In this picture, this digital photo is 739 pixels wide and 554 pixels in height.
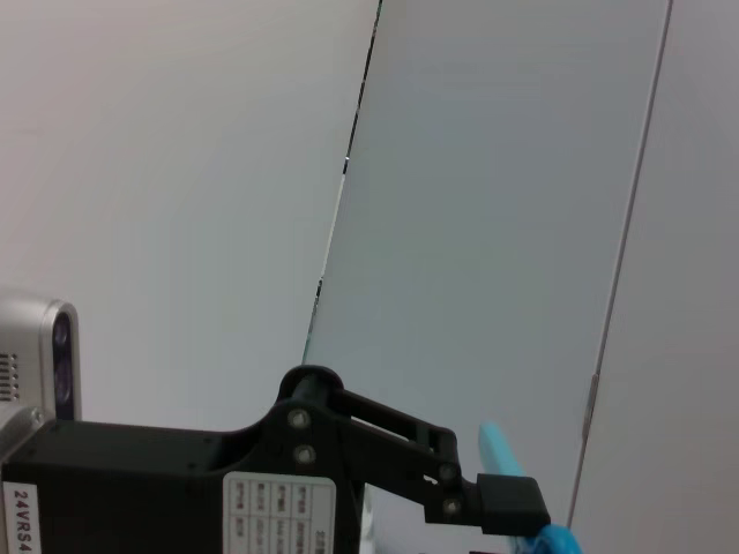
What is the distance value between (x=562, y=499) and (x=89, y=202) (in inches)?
20.02

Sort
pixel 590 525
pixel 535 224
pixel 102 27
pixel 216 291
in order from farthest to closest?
pixel 216 291 → pixel 102 27 → pixel 535 224 → pixel 590 525

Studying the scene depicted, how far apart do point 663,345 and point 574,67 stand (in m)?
0.256

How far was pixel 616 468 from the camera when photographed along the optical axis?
0.501 metres

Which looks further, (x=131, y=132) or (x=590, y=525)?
(x=131, y=132)

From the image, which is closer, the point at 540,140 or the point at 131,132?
the point at 540,140

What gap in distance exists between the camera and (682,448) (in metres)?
0.466

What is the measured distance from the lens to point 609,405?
514mm

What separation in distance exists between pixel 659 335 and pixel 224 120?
494 millimetres

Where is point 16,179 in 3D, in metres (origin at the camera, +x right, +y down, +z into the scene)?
(-0.332, -0.091, 0.650)

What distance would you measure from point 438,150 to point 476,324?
0.198 m

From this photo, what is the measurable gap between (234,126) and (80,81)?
0.521 feet

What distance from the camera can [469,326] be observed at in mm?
639

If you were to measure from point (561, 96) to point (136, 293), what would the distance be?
1.494 ft

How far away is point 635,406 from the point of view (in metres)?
0.498

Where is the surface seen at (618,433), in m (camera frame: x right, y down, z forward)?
(0.173, 0.111, 0.504)

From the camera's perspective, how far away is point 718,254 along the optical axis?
1.553ft

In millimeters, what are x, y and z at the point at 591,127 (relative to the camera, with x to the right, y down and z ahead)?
(175, -123, 575)

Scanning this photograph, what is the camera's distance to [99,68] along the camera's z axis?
2.234ft

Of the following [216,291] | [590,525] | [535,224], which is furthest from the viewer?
[216,291]

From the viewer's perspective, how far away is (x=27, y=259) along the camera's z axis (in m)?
0.661

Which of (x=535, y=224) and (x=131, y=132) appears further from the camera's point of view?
(x=131, y=132)

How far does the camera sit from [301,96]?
2.652 ft
